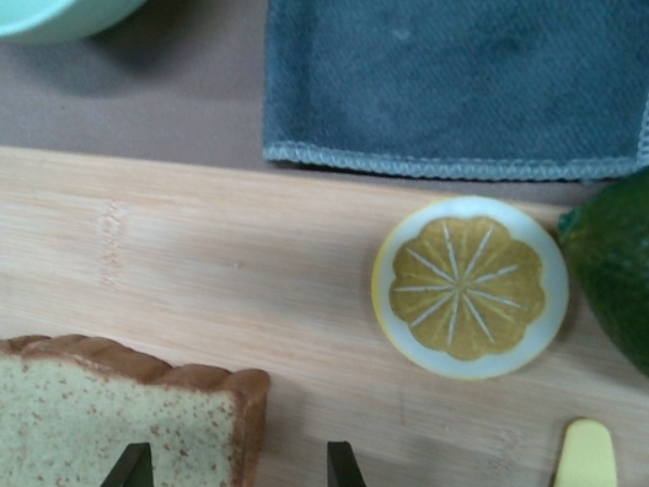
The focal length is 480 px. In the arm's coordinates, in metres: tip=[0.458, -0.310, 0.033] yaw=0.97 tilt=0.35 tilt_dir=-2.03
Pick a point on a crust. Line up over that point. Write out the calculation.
Crust: pixel (250, 459)
Spot straight below the gripper: (251, 446)
Error right in the picture: about -0.002 m
Error up in the picture: about -0.008 m
Picture right, in the arm's axes = (cos(yaw), sin(yaw)) = (cos(0.97), sin(0.97)) = (0.565, 0.825)
Picture up, in the arm's axes = (-sin(yaw), cos(yaw)) = (-0.825, 0.565)
Move = error right * picture right + error up * picture up = -0.002 * (0.565, 0.825) + (-0.008) * (-0.825, 0.565) = (0.005, -0.006) m
Goal = tip + move = (0.458, -0.310) + (0.005, -0.006) = (0.463, -0.316) m
Distance to move = sqrt(0.005^2 + (-0.006)^2) = 0.008 m
Lined up to begin with (within 0.02 m)? 0.008 < 0.02, so yes
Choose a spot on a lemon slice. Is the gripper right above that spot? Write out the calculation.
Lemon slice: pixel (470, 287)
Spot straight below the gripper: (251, 446)
Error right in the picture: about 0.072 m
Error up in the picture: about 0.061 m
Picture right, in the arm's axes = (cos(yaw), sin(yaw)) = (cos(0.97), sin(0.97)) = (0.565, 0.825)
Picture up, in the arm's axes = (-sin(yaw), cos(yaw)) = (-0.825, 0.565)
Move = error right * picture right + error up * picture up = 0.072 * (0.565, 0.825) + 0.061 * (-0.825, 0.565) = (-0.010, 0.094) m
Goal = tip + move = (0.458, -0.310) + (-0.010, 0.094) = (0.448, -0.216) m
Distance to move = sqrt((-0.010)^2 + 0.094^2) = 0.095 m
Lined up (within 0.02 m)? 0.095 >= 0.02, so no
